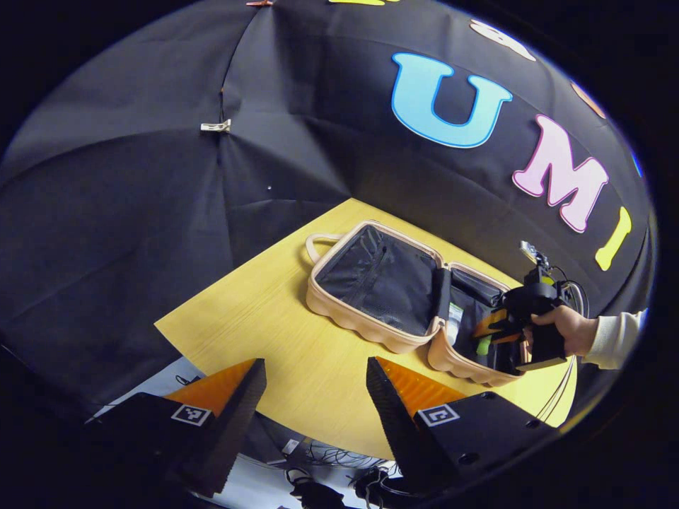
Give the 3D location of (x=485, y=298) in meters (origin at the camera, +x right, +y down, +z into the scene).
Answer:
(0.399, 0.131, 0.511)

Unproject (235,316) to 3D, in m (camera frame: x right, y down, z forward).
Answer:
(-0.170, 0.117, 0.334)

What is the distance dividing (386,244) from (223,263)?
0.513 meters

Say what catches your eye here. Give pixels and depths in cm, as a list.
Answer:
- yellow table (289, 347): 31.9 cm
- beige suitcase (392, 297): 39.2 cm

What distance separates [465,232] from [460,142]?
1.127ft

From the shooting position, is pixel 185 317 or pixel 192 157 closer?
pixel 185 317

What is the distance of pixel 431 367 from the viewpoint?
343mm

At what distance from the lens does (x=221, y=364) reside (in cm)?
26.0

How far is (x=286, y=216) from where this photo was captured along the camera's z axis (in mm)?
823

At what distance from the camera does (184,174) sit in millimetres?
449

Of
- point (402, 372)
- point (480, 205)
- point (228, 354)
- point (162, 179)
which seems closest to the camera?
point (402, 372)

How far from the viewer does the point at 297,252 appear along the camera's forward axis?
50.5 cm

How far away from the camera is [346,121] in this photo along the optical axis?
59.4cm

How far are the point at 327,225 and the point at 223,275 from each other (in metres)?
0.400

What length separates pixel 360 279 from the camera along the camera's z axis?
0.411 m

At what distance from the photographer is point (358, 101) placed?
1.694 ft

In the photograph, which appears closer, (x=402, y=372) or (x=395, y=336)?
(x=402, y=372)

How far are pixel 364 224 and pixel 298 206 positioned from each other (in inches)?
14.39
